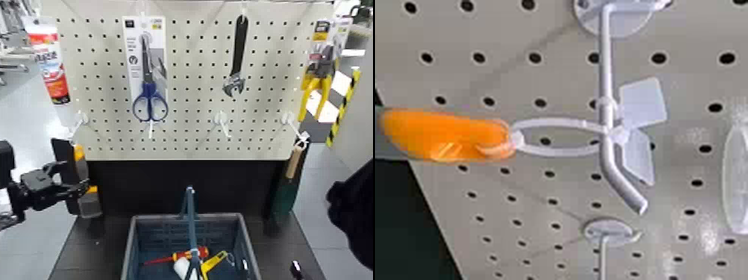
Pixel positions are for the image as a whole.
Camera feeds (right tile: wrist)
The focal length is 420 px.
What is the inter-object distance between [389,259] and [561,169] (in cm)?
27.0

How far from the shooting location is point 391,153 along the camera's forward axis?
0.437ft

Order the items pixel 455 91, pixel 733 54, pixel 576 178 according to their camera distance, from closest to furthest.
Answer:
pixel 733 54
pixel 455 91
pixel 576 178

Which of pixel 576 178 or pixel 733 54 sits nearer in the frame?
pixel 733 54

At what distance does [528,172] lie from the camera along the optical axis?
0.268 meters

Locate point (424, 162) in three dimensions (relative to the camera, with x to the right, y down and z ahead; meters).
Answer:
(-0.093, 0.016, 0.275)

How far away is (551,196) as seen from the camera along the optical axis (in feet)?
0.926

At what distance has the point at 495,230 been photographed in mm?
323

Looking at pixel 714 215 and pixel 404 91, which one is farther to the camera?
pixel 714 215

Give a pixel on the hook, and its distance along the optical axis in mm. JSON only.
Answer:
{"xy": [605, 72], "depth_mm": 143}

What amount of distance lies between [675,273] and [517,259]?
0.124 metres

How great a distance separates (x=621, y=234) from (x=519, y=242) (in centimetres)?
8.3

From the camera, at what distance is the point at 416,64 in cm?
21.6

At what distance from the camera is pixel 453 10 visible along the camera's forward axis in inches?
7.49

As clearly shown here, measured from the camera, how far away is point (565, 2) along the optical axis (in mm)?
182

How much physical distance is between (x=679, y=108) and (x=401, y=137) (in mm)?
141

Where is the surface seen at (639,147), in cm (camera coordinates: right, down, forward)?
(2.3, 0.2, 13.1)

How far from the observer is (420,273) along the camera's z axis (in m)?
0.444
